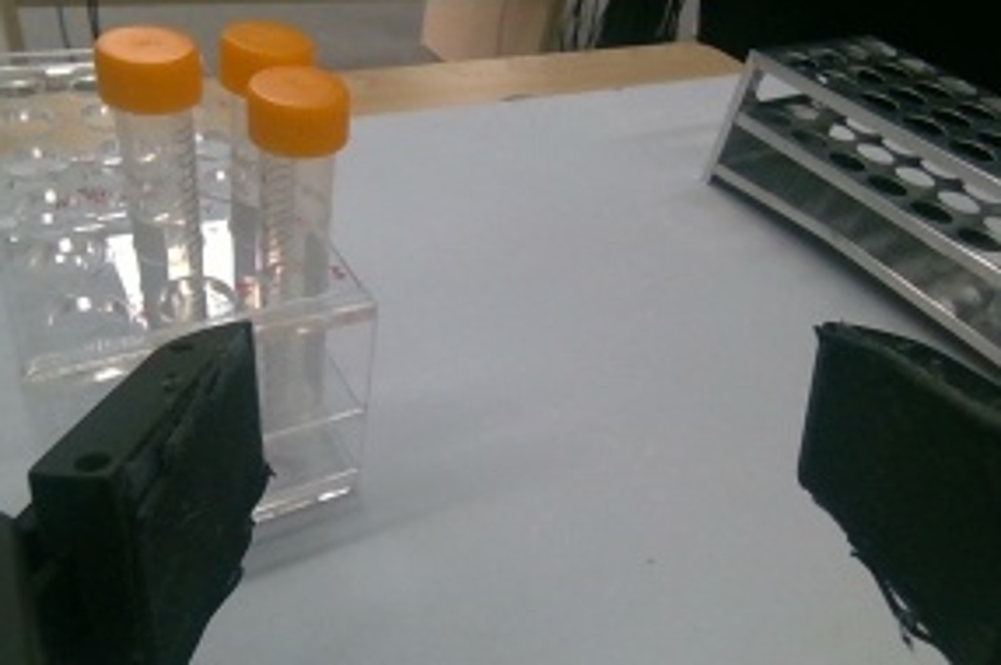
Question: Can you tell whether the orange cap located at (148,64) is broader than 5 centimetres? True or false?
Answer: False.

